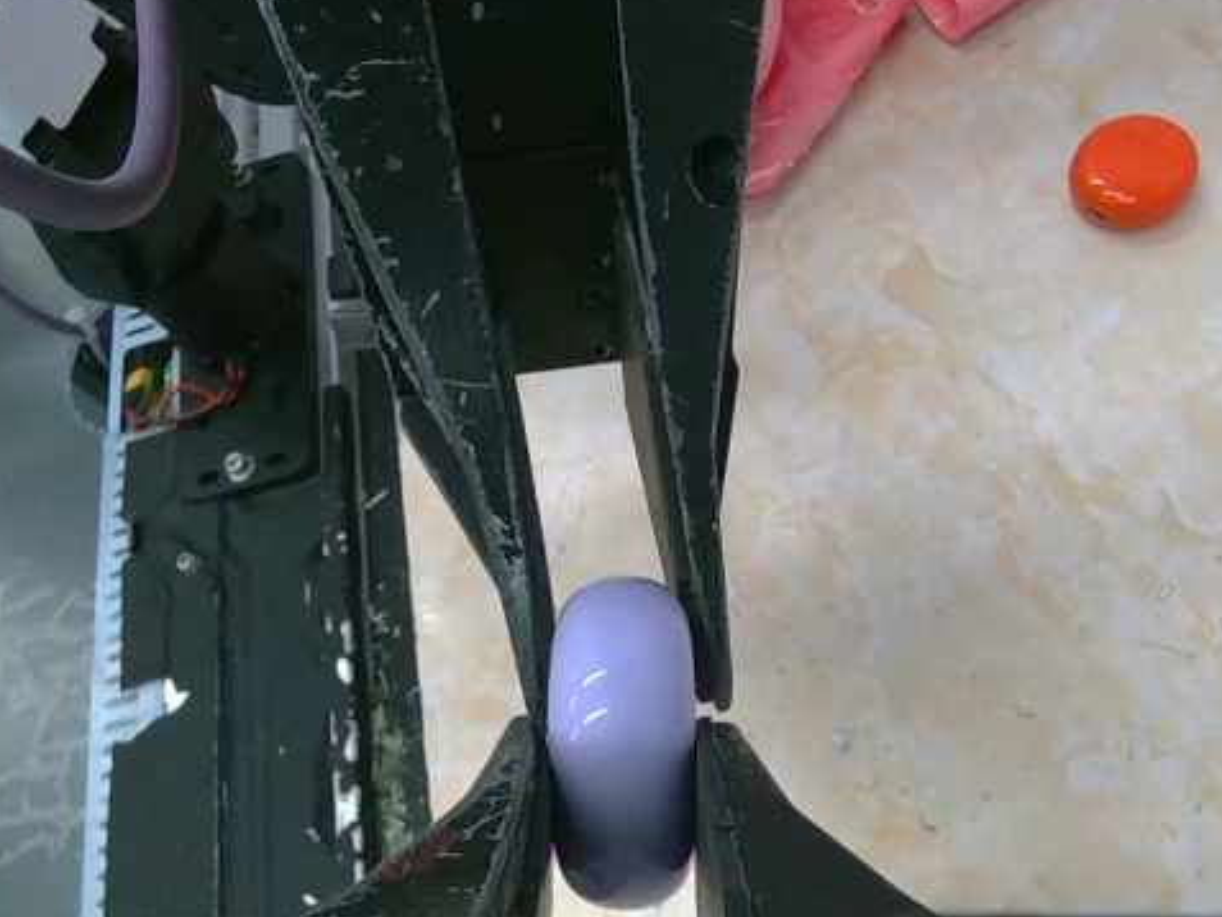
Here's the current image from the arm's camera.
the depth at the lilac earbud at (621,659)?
around 5.2 inches
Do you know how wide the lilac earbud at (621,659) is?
around 0.7 inches
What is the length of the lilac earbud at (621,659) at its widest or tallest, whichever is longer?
around 1.8 inches
